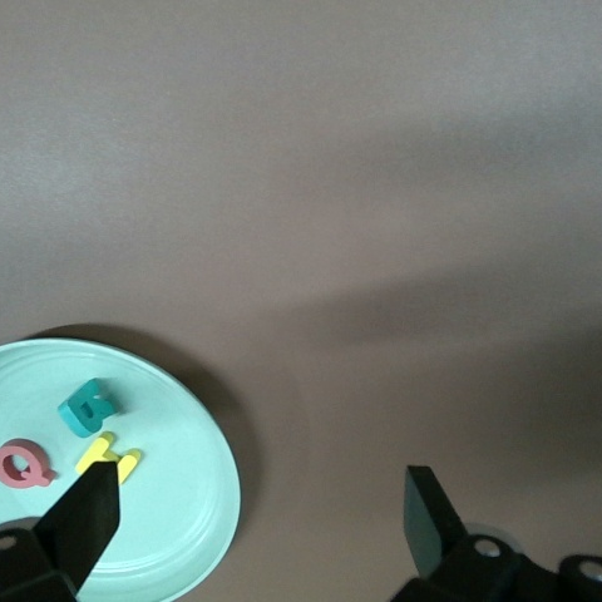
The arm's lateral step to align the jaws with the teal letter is 0.11 metres left.
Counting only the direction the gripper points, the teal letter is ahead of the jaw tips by 0.12 metres.
